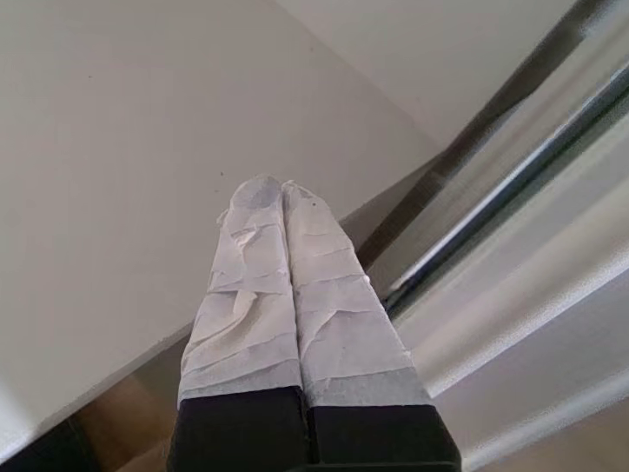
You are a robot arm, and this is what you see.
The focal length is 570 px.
From the viewpoint of this shot, is pixel [11, 31] under 300 millimetres away? -> no
So which is further, pixel [215, 126] or the white wardrobe panel near [13, 118]? -> pixel [215, 126]
Tell me how far into the scene pixel [320, 145] sits, measured from the camera. Use millimetres. Spell it out. -> five hundred three millimetres
From where this photo was taken, how far away is pixel [9, 27], in millimetres? Spell it out. -> four hundred eleven millimetres
Depth to pixel [378, 167], please. Use millimetres. Spell it out. -> five hundred twenty-five millimetres
